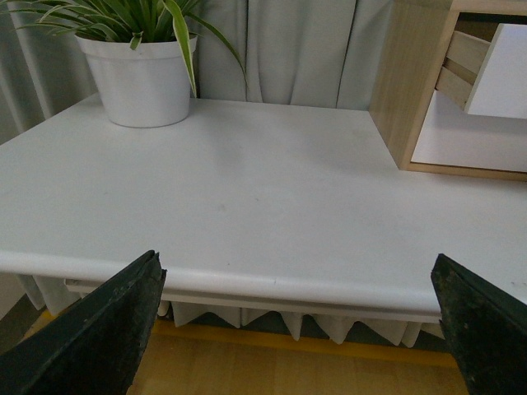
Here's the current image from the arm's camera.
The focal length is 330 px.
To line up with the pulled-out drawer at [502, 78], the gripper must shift right.
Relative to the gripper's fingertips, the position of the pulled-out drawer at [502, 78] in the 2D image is higher.
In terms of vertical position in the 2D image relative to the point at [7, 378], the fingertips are further up.
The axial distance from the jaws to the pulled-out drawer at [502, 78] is 24 centimetres.
